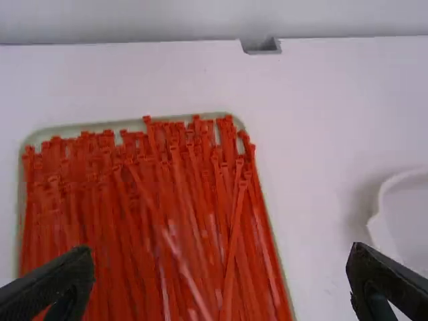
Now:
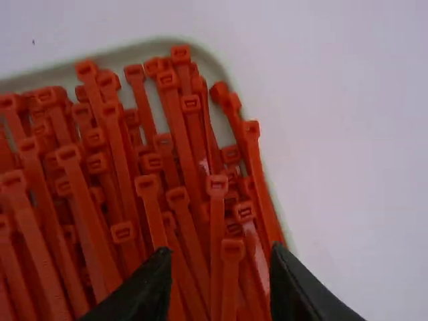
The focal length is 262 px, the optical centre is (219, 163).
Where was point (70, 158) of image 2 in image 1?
[190, 145]
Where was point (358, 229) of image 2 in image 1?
[290, 194]
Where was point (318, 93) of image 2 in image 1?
[278, 140]
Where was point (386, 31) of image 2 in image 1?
[307, 121]
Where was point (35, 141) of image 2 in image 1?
[177, 138]
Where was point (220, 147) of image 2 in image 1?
[239, 154]
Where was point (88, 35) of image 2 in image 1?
[192, 105]
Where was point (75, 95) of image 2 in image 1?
[187, 126]
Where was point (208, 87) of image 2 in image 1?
[237, 131]
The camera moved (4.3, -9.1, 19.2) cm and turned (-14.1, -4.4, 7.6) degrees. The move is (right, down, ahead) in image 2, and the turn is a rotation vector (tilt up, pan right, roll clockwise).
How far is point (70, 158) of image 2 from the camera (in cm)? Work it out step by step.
Same point in image 1: (190, 145)
Lens distortion: small
Without the rotation = (190, 145) rotated by (14.1, 4.4, -7.6) degrees = (203, 81)
Disparity in x = 203 - 70 = 133 px
Pixels from centre = 203 - 219 = -16 px
Depth = (focal length * move right - pixels from centre * move ahead) / disparity = (262 * 4.3 - (-16) * 19.2) / 133 = (1126.6 - (-307.2)) / 133 = 1433.8 / 133 = 10.8 cm
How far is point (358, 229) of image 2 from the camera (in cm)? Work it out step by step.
Same point in image 1: (290, 194)
Lens distortion: small
Without the rotation = (290, 194) rotated by (14.1, 4.4, -7.6) degrees = (312, 118)
Disparity in y = 118 - 229 = -111 px
Pixels from centre = 118 - 163 = -45 px
Depth = (focal length * move down - pixels from centre * move ahead) / disparity = (262 * (-9.1) - (-45) * 19.2) / (-111) = (-2384.2 - (-864)) / (-111) = -1520.2 / (-111) = 13.7 cm
